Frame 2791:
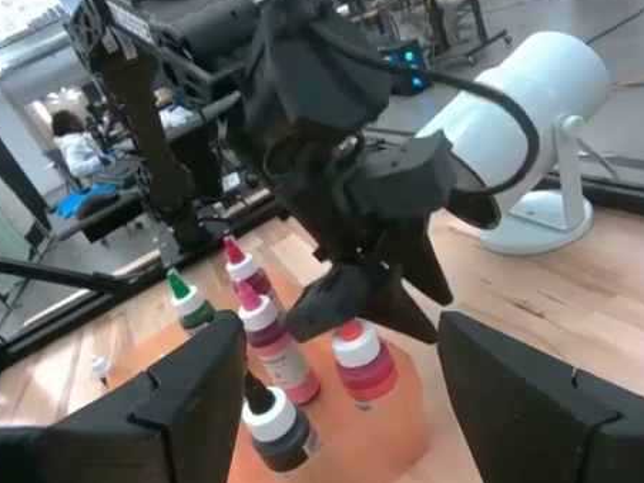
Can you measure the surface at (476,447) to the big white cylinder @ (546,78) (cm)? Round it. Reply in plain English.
roughly 37 centimetres
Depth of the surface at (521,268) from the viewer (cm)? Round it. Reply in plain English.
Somewhere near 42 centimetres.
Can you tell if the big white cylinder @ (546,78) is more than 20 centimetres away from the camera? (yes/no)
yes
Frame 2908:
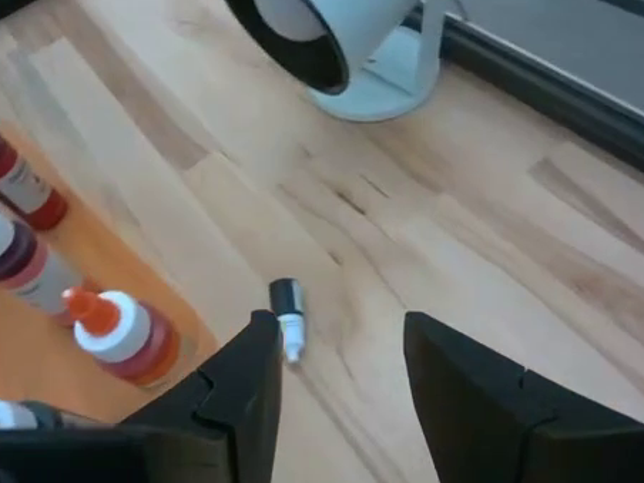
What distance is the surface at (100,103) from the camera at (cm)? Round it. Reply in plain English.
I'd estimate 42 centimetres.
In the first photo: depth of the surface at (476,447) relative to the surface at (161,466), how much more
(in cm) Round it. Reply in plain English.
My estimate is 3 centimetres.
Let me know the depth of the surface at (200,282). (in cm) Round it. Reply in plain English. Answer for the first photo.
Roughly 68 centimetres from the viewpoint.
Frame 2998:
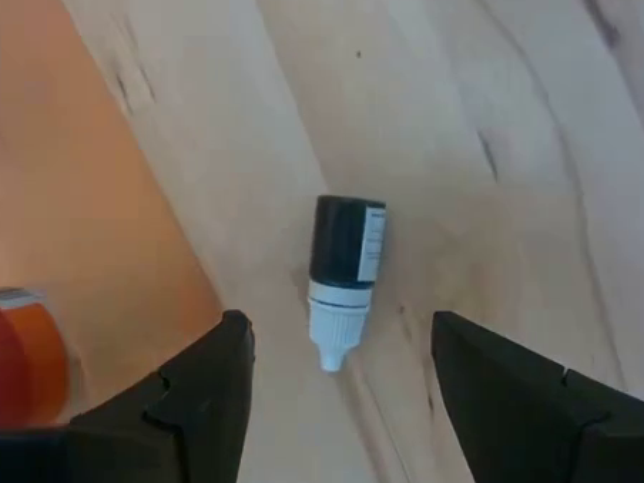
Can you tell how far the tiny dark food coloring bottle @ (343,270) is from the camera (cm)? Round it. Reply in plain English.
I'd estimate 12 centimetres.
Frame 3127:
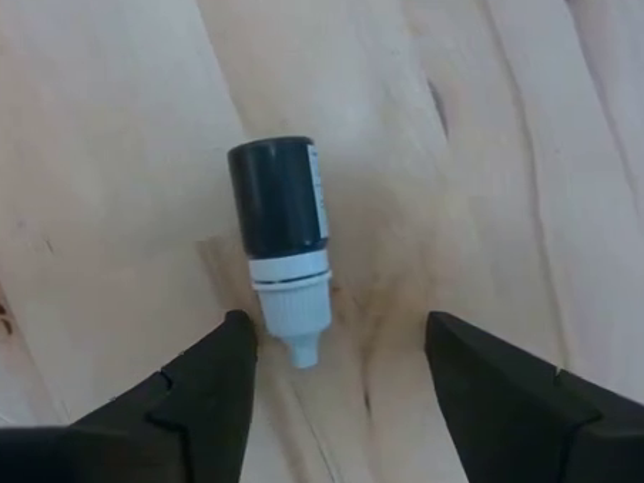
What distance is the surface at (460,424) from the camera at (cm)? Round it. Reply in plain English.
About 9 centimetres.
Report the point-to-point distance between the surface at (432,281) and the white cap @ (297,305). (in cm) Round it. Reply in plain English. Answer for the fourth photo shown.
Around 4 centimetres, point to point.
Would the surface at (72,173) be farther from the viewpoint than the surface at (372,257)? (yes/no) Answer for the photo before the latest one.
yes
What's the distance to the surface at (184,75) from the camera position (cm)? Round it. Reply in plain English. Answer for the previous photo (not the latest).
It's about 15 centimetres away.
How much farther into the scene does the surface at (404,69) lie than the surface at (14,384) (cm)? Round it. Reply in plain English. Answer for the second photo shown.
Roughly 8 centimetres.
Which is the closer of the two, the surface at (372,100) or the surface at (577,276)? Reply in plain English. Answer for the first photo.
Closer: the surface at (372,100)
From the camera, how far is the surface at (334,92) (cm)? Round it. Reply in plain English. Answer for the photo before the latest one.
That's 14 centimetres.
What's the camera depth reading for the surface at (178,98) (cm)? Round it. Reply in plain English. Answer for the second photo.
About 40 centimetres from the camera.
